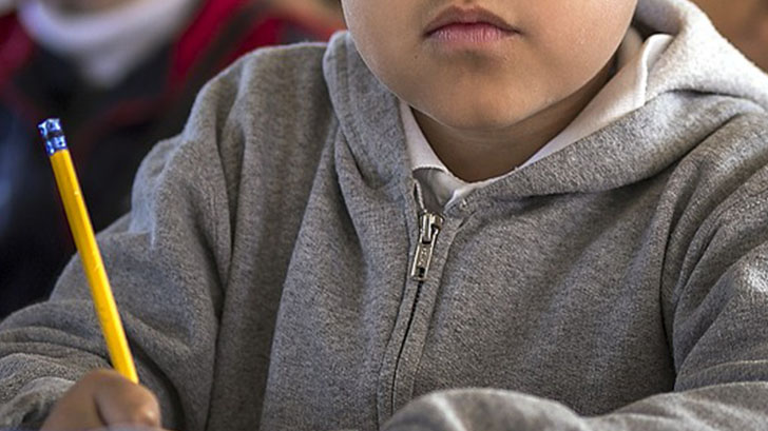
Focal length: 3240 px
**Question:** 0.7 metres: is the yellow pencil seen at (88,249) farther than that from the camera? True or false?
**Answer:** True.

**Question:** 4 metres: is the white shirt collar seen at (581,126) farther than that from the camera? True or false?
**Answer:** False.

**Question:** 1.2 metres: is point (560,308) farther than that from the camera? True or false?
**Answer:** True.

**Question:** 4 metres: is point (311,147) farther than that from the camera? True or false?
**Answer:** False.

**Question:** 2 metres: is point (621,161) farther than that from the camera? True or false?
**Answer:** False.

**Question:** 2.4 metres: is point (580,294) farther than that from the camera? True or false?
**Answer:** False.

